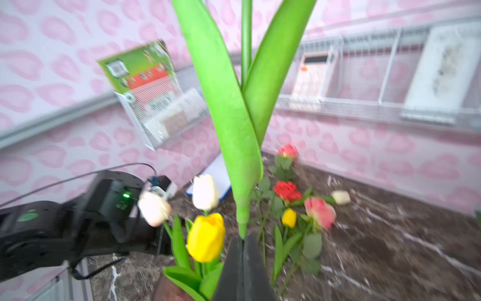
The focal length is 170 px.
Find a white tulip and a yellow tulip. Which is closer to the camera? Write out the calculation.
White tulip: pixel (204, 191), depth ≈ 22.9 cm
Yellow tulip: pixel (208, 230), depth ≈ 15.4 cm
Comparison: 15.4 < 22.9
Closer to the camera: yellow tulip
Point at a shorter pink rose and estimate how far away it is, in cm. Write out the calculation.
Pixel: (319, 210)
Endpoints: (314, 219), (326, 203)
Span in the image = √((326 − 314)² + (219 − 203)²) = 20 px
True span ≈ 5.1 cm
Depth = focal length × true span ÷ span in the image = 170 × 5.1 ÷ 20 = 43.3 cm
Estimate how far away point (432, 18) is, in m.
0.32
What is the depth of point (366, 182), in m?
0.53
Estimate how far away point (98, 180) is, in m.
0.25
